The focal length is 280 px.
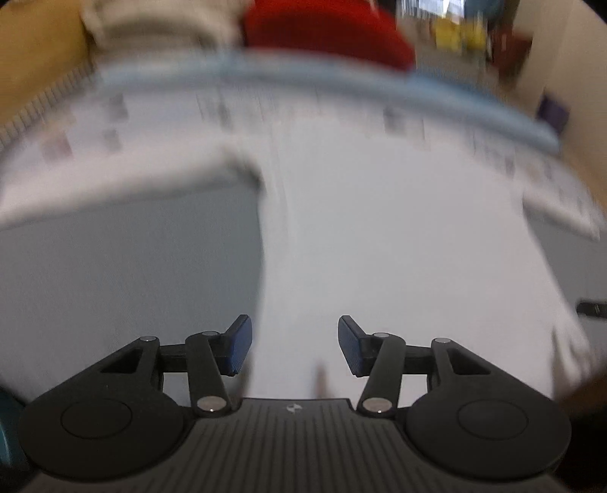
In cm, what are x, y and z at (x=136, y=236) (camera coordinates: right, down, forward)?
(-17.4, -2.0, 27.0)

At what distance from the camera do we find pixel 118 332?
0.205 m

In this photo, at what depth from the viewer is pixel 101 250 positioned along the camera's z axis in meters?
0.253

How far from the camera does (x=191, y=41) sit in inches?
25.93

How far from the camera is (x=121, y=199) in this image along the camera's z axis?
29.9 centimetres

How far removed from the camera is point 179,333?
0.215 meters

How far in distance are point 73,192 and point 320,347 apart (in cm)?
37.9

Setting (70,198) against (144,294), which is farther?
(70,198)

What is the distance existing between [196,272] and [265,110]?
37.0 centimetres

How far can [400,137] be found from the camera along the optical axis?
19.34 inches

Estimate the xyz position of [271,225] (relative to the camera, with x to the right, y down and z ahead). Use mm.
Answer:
(-27, -31, 301)

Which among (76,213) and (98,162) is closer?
(76,213)

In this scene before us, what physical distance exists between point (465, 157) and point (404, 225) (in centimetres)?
33.2

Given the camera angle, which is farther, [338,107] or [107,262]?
[338,107]

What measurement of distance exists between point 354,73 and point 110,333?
0.845 meters

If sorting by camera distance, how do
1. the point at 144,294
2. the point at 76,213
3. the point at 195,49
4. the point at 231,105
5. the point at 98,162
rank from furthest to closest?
1. the point at 195,49
2. the point at 231,105
3. the point at 98,162
4. the point at 76,213
5. the point at 144,294

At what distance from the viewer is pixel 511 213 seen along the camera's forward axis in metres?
0.394

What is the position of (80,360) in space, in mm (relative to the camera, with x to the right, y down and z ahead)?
(-190, 93, 181)

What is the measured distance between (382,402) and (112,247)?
0.977 ft

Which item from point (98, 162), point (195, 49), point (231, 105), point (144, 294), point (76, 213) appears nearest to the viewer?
point (144, 294)

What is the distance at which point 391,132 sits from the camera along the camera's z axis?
498 millimetres

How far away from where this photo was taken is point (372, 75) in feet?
2.345

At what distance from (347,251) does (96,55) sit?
1117 mm
